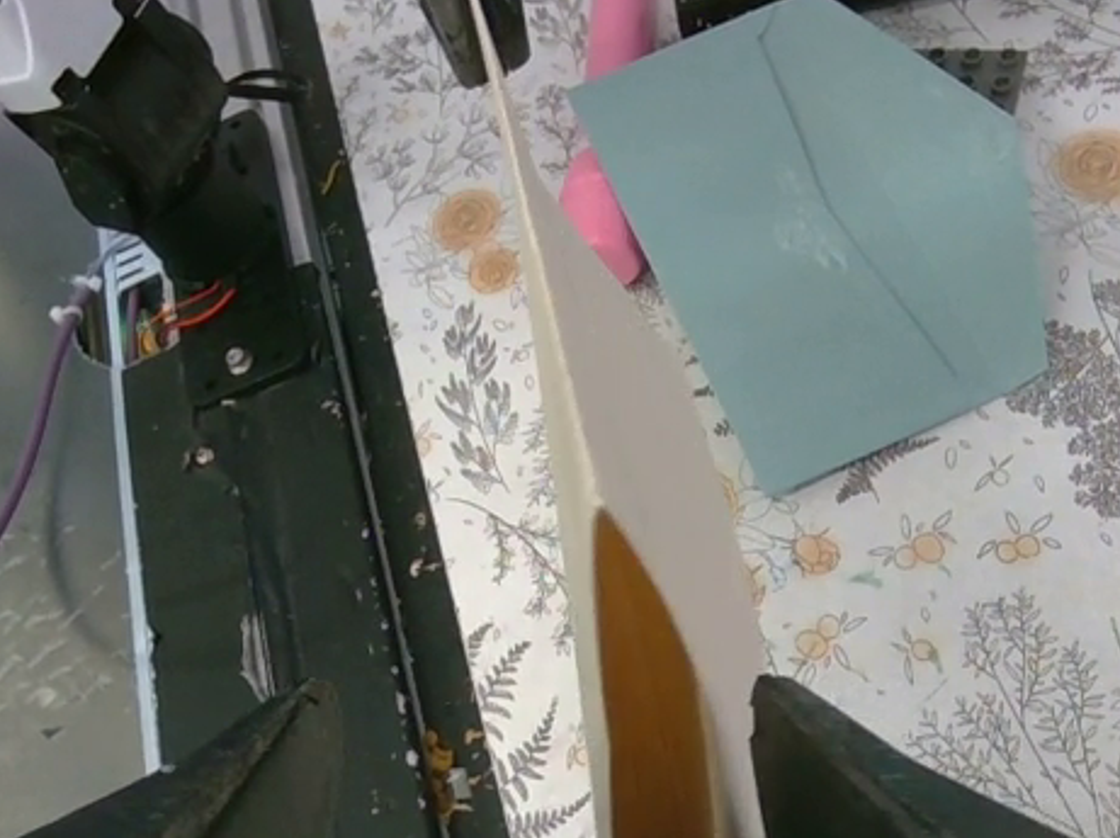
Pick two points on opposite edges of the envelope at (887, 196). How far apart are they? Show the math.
True size ≈ 16.4 cm
Endpoints: (669, 298), (1017, 136)
Size in the image = √((1017 − 669)² + (298 − 136)²) = 384 px
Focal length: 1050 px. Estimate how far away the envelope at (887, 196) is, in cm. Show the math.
Depth = focal length × true size / size in the image = 1050 × 16.4 / 384 = 44.8 cm
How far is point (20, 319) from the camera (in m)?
0.628
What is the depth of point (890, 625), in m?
0.415
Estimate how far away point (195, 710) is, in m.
0.486
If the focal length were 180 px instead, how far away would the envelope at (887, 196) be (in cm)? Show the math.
Depth = focal length × true size / size in the image = 180 × 16.4 / 384 = 7.7 cm
